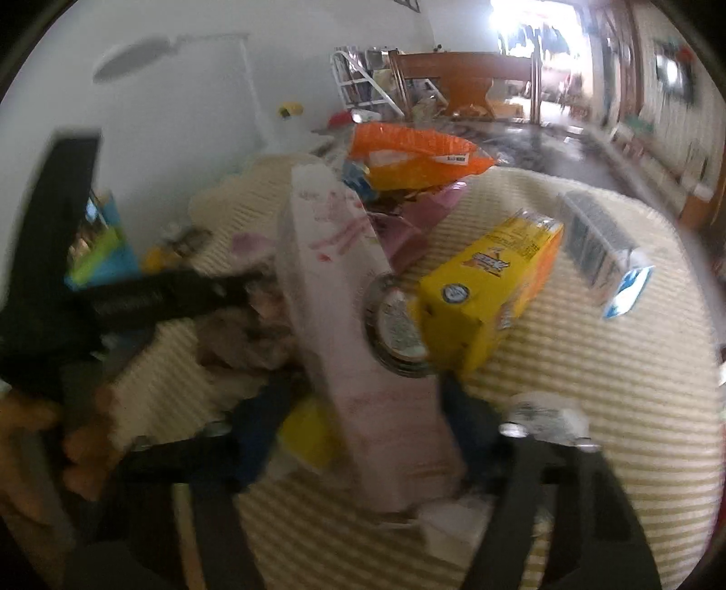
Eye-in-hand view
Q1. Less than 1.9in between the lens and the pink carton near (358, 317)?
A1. nope

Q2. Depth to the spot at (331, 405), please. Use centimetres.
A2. 10.5cm

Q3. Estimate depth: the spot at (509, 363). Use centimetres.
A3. 17.2cm

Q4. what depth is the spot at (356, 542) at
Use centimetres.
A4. 11.9cm

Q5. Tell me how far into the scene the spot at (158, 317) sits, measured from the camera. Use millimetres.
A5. 81mm

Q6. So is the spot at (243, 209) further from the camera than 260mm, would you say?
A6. yep

